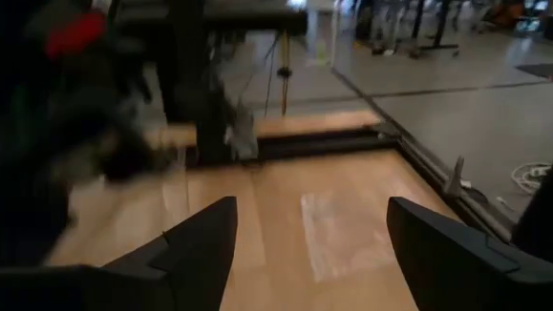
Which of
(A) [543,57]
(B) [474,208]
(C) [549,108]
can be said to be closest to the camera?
(B) [474,208]

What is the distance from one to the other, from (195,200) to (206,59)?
0.731ft

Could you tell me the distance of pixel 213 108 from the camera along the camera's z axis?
510 millimetres

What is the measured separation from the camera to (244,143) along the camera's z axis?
1.914ft

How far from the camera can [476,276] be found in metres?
0.06

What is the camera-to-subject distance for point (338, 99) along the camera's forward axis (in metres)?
2.94

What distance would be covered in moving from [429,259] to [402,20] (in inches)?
199.81

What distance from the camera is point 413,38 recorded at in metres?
4.44

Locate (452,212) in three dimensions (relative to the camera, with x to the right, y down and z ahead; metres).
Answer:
(0.272, 0.088, 0.470)

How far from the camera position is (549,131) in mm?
2396

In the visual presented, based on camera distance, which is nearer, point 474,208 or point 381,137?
point 474,208

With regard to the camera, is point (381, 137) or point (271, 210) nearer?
point (271, 210)

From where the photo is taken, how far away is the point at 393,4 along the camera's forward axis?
4362 millimetres

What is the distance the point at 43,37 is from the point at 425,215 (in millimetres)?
280

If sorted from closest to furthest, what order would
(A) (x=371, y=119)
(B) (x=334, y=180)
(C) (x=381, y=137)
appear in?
(B) (x=334, y=180), (C) (x=381, y=137), (A) (x=371, y=119)

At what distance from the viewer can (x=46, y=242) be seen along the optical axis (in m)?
0.18

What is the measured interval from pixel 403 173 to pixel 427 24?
4733 millimetres

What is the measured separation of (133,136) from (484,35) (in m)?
6.21

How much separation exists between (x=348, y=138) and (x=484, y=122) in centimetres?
249.4

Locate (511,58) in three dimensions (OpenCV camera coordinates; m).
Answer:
(3.075, -1.269, 3.950)

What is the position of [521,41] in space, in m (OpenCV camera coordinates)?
(3.762, -1.756, 4.641)

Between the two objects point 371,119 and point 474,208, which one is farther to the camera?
point 371,119

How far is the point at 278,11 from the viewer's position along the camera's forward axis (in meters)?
0.86
